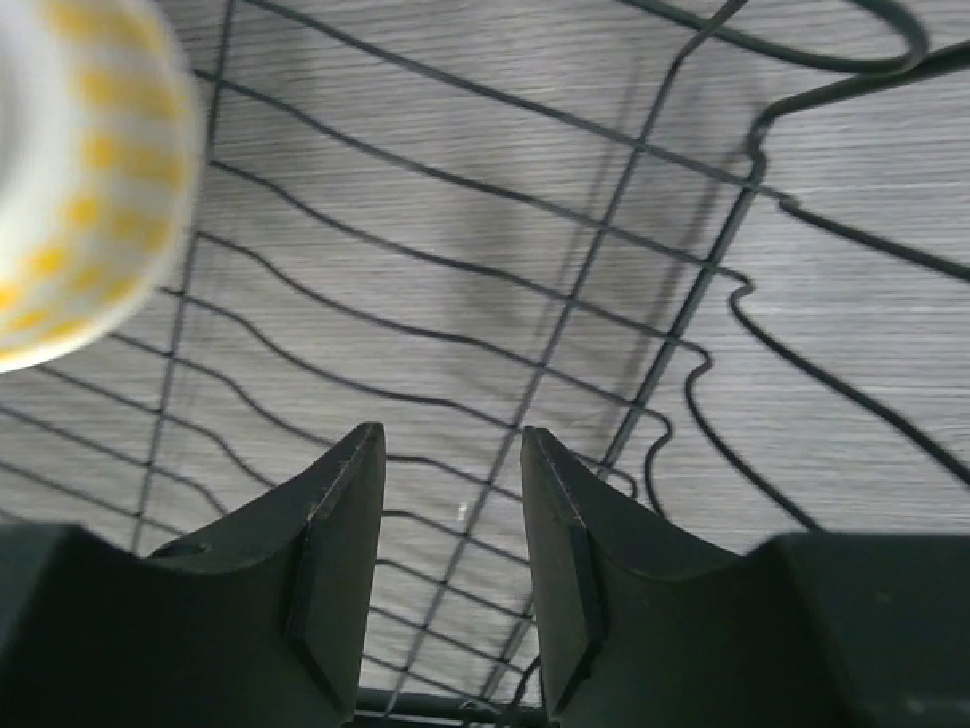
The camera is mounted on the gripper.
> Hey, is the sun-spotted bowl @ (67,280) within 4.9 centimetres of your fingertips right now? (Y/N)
N.
